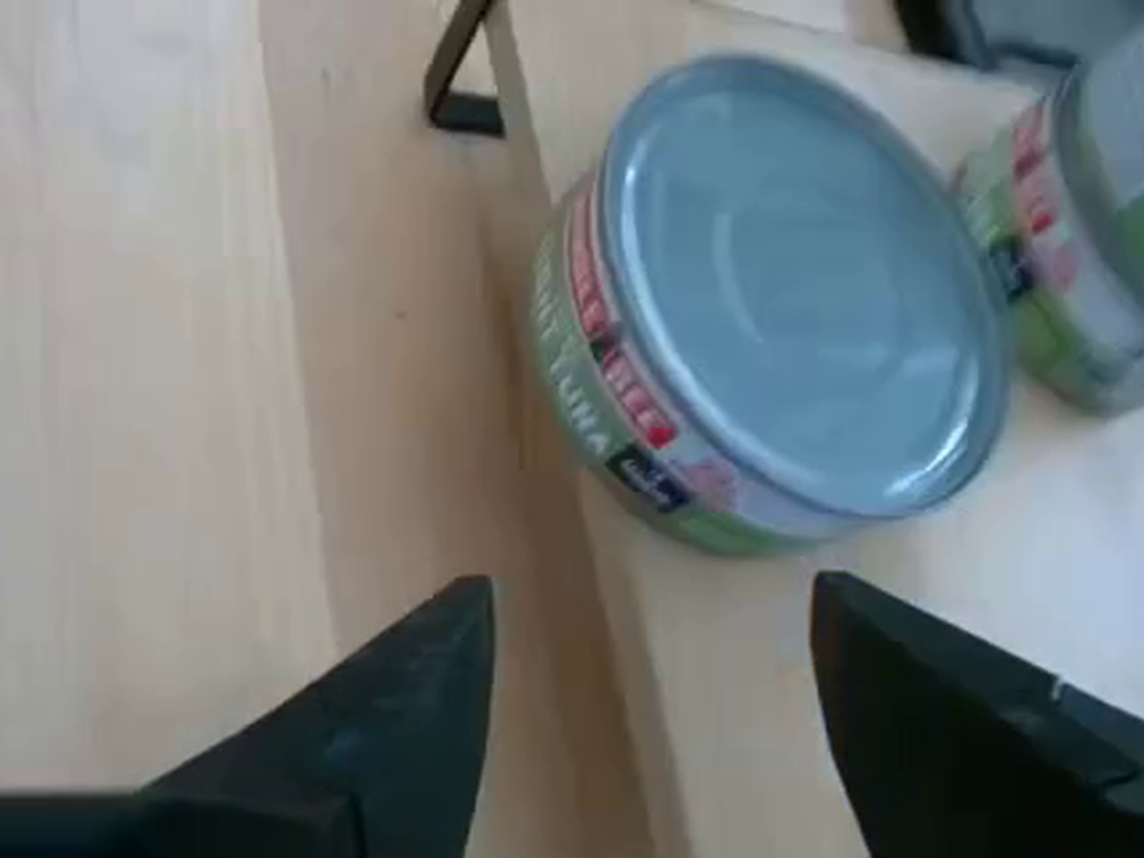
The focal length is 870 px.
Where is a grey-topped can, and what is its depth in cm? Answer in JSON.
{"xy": [771, 332], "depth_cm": 13.6}
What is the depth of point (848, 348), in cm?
14.2
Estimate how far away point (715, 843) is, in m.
0.140
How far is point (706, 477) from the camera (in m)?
0.133
